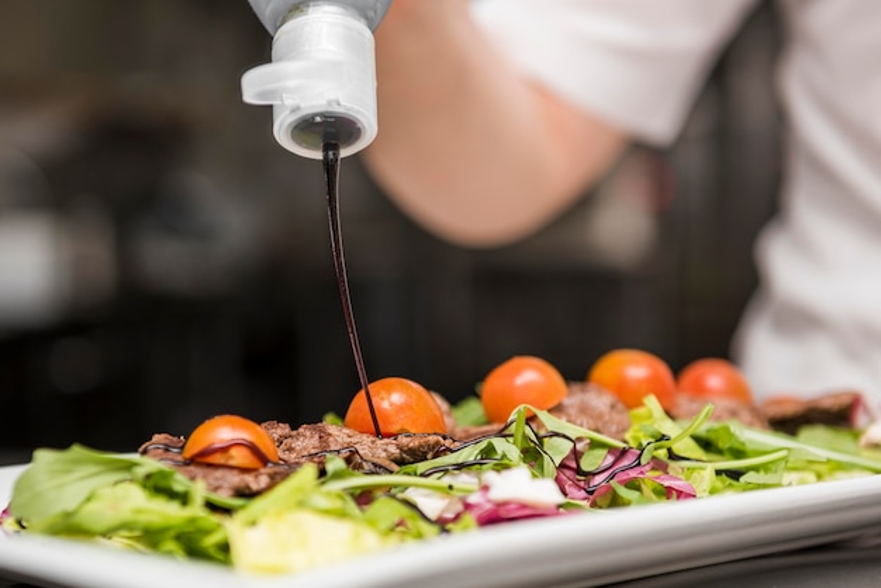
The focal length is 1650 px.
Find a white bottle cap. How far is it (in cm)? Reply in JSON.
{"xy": [318, 82], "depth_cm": 44.6}
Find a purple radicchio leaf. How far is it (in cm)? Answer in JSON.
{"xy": [618, 474], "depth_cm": 48.9}
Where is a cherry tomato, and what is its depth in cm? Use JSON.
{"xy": [396, 408], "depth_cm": 50.9}
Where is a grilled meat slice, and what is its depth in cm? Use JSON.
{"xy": [300, 455], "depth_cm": 48.0}
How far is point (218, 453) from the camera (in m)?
0.46
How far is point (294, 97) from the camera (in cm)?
44.8
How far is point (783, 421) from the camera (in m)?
0.62
